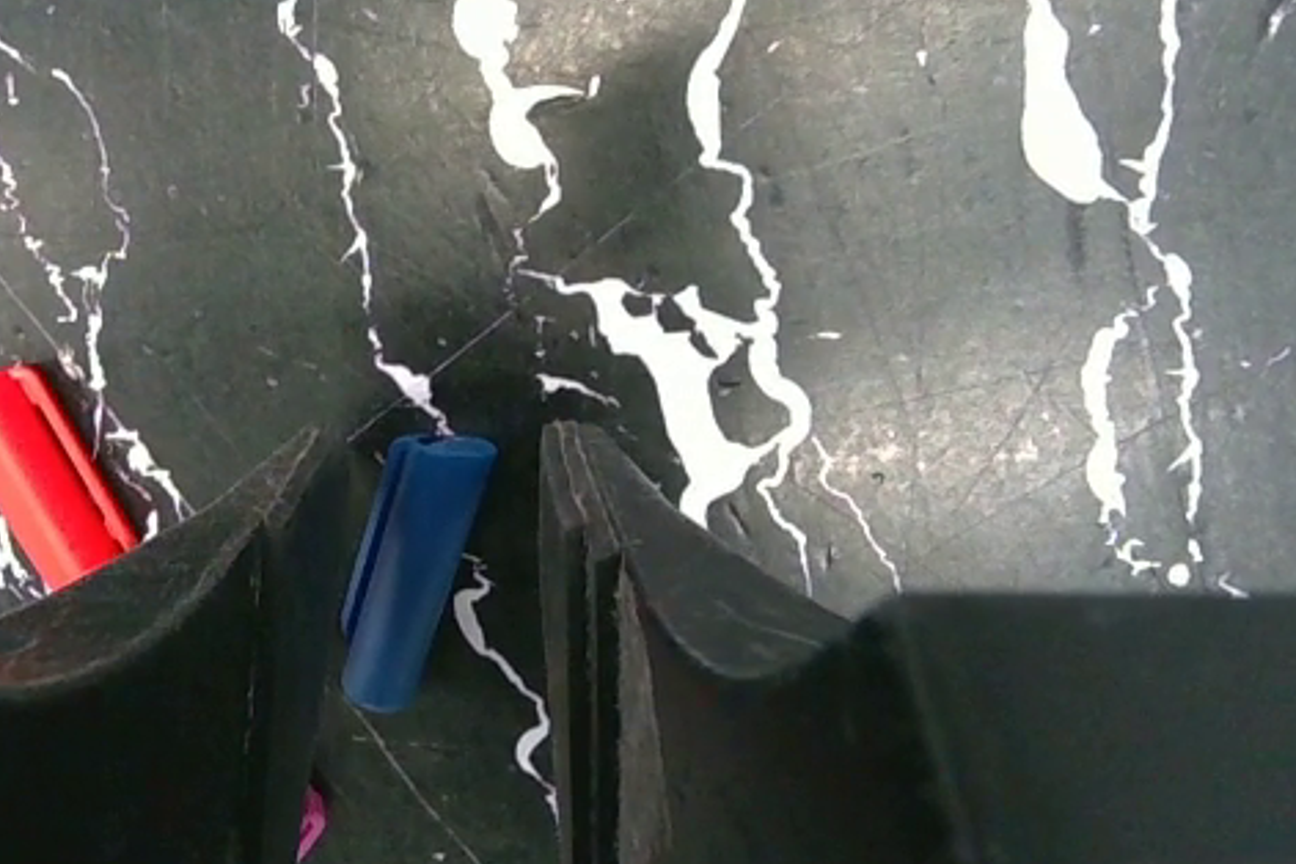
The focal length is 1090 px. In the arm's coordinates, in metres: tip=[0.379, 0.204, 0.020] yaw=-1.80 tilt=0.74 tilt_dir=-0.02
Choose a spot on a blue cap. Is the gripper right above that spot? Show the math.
Blue cap: at (433, 477)
Going straight down, the gripper lands at: (441, 442)
Error right in the picture ≈ 0.000 m
Error up in the picture ≈ -0.004 m
Picture right, in the arm's axes = (cos(yaw), sin(yaw)) = (cos(-1.80), sin(-1.80)) = (-0.227, -0.974)
Picture up, in the arm's axes = (-sin(yaw), cos(yaw)) = (0.974, -0.227)
Move = error right × picture right + error up × picture up = 0.000 × (-0.227, -0.974) + (-0.004) × (0.974, -0.227) = (-0.004, 0.001) m
New position = tip + move = (0.379, 0.204) + (-0.004, 0.001) = (0.375, 0.205) m
Length of the move = √((-0.004)² + 0.001²) = 0.004 m
Lined up (within 0.02 m)? 0.004 < 0.02, so yes
